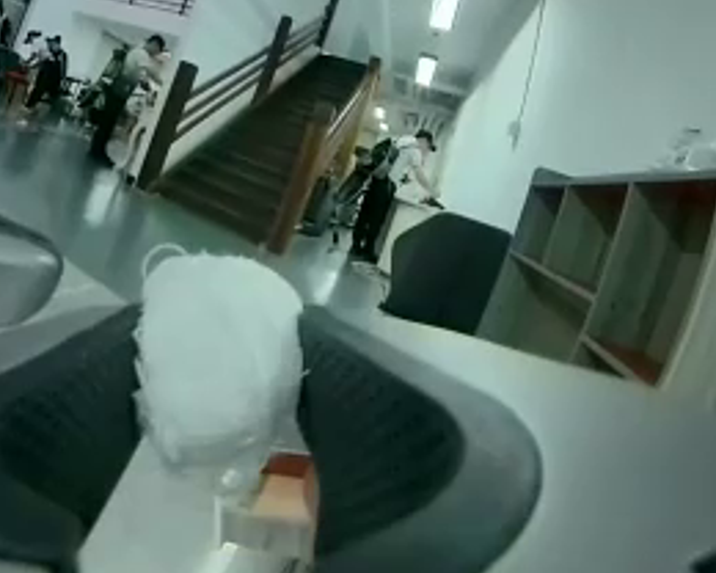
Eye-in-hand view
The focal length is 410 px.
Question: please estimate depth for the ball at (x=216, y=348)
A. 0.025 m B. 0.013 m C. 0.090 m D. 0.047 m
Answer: C.

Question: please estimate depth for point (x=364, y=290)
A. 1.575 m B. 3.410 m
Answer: B.

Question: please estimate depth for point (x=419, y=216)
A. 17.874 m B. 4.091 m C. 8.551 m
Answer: B.

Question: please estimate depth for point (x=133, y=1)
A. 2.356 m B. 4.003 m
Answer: B.

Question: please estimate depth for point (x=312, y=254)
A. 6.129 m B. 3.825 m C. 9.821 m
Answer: B.

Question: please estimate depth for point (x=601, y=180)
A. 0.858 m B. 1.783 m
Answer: A.

